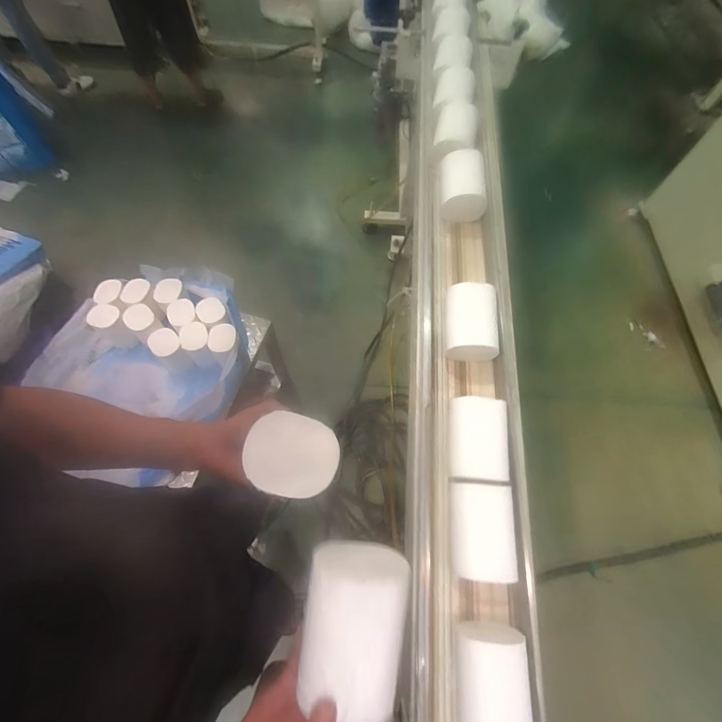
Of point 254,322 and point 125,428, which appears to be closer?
point 125,428

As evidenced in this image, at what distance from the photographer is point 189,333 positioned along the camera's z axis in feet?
3.60

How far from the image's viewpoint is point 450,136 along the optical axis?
898mm

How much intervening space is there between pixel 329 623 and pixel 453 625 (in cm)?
30.1

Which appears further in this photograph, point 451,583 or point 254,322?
point 254,322

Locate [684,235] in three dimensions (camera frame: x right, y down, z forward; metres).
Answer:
(1.721, -0.667, 1.901)

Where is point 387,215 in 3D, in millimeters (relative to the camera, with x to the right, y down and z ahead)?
(156, -844, 2077)

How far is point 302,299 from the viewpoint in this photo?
2232 millimetres

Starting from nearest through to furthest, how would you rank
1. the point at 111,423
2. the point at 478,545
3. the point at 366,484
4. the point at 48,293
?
the point at 111,423 < the point at 478,545 < the point at 366,484 < the point at 48,293

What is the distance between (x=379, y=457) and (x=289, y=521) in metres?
0.46

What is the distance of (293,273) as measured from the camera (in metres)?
2.25

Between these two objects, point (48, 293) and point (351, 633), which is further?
point (48, 293)

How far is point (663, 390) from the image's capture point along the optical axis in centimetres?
178.3

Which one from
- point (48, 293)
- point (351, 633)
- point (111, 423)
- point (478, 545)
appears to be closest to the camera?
point (351, 633)

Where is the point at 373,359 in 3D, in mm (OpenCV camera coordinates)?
(64, -10, 1828)

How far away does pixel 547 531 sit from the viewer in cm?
141.5

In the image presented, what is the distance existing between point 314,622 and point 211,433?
0.868 feet

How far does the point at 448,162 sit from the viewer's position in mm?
858

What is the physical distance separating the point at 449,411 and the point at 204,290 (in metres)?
0.97

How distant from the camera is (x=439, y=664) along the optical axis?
1.681 feet

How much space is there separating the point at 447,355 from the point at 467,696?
1.692 feet

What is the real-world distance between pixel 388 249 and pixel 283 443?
184.3 cm

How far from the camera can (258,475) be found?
0.36 meters
